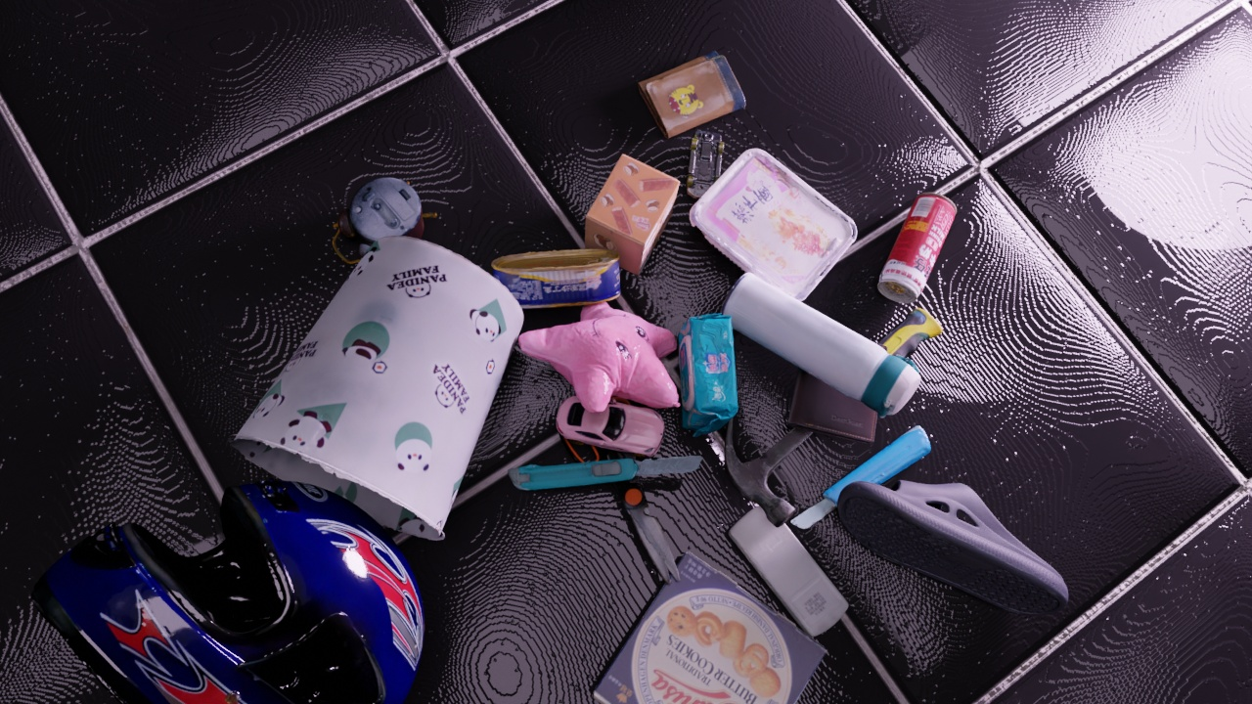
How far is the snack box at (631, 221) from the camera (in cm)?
106.6
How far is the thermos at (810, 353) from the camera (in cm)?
99.7
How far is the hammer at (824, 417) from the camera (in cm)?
104.3
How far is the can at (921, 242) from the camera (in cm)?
110.0
